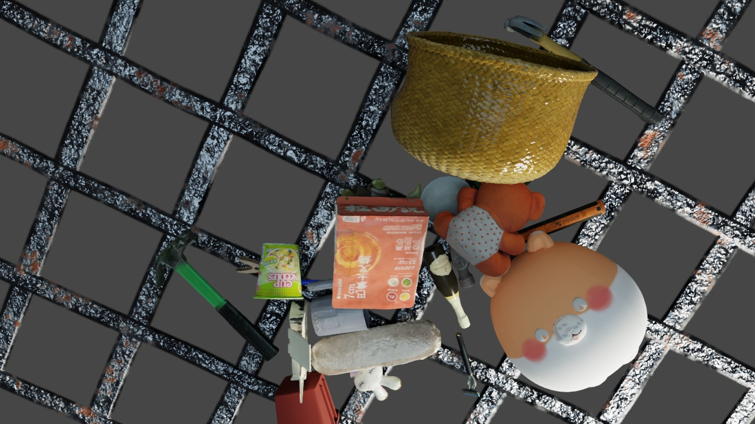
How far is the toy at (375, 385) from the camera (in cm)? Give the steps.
Edge pixels: (350, 373), (387, 397)
True size across the line of sight ≈ 9.4 cm
Size in pixels = √((387 − 350)² + (397 − 373)²) = 44 px
Focal length ≈ 540 px
Depth = focal length × true size / size in pixels = 540 × 9.4 / 44 = 115.4 cm
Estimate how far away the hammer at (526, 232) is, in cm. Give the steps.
Edge pixels: (451, 261), (606, 209)
True size across the line of sight ≈ 32.4 cm
Size in pixels = √((606 − 451)² + (261 − 209)²) = 163 px
Depth = focal length × true size / size in pixels = 540 × 32.4 / 163 = 107.3 cm
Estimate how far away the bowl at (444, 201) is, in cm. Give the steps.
Edge pixels: (425, 186), (469, 186)
True size across the line of sight ≈ 8.4 cm
Size in pixels = 469 − 425 = 44 px
Depth = focal length × true size / size in pixels = 540 × 8.4 / 44 = 103.1 cm
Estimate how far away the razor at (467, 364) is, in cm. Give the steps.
Edge pixels: (457, 332), (471, 395)
True size across the line of sight ≈ 13.8 cm
Size in pixels = √((471 − 457)² + (395 − 332)²) = 65 px
Depth = focal length × true size / size in pixels = 540 × 13.8 / 65 = 114.6 cm
